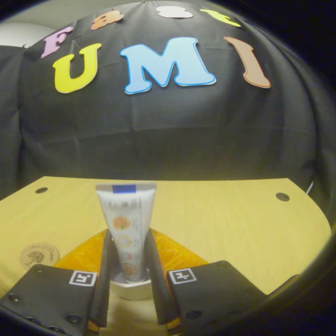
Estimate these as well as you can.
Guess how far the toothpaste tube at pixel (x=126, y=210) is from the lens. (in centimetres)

10.1 cm

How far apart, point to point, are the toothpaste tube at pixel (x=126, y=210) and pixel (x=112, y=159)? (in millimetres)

535 mm

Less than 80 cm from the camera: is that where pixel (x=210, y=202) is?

Yes

